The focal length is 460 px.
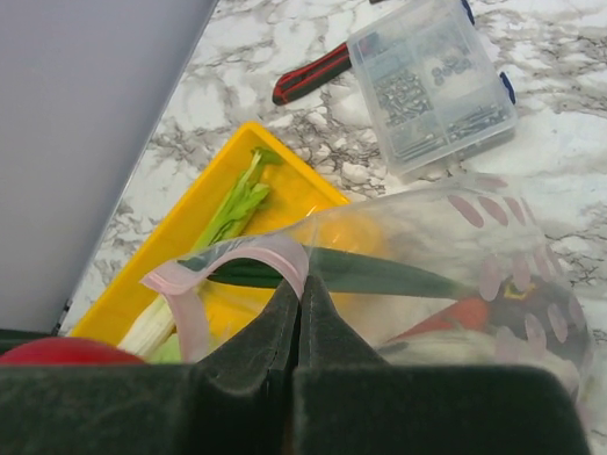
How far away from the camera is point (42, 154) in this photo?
0.677m

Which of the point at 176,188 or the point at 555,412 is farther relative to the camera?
the point at 176,188

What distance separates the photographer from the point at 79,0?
0.666 metres

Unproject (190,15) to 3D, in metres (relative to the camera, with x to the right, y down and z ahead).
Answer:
(-0.201, -0.378, 0.817)

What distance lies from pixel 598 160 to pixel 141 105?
2.227 feet

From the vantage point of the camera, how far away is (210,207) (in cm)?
59.6

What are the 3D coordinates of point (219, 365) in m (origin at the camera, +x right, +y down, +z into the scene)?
(-0.015, 0.024, 0.080)

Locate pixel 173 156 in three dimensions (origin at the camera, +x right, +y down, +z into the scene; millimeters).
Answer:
(-199, -109, 706)

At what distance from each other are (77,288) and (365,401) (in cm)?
80.0

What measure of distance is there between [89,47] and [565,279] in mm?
704

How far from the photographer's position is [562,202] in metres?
0.414

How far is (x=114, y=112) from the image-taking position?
0.747m

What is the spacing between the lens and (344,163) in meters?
0.548

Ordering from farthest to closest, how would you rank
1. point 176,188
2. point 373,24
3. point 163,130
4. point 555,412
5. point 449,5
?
1. point 163,130
2. point 176,188
3. point 373,24
4. point 449,5
5. point 555,412

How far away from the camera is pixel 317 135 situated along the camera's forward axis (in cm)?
58.3

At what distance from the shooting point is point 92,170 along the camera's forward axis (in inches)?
29.24

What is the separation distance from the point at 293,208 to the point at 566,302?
31.4 centimetres

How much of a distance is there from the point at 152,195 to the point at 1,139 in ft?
0.679

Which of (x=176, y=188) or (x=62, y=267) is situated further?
(x=62, y=267)

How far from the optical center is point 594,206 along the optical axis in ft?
1.310

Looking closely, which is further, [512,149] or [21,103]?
[21,103]

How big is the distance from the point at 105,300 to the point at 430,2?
1.770ft

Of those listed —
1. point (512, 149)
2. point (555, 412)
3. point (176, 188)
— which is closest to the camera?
point (555, 412)
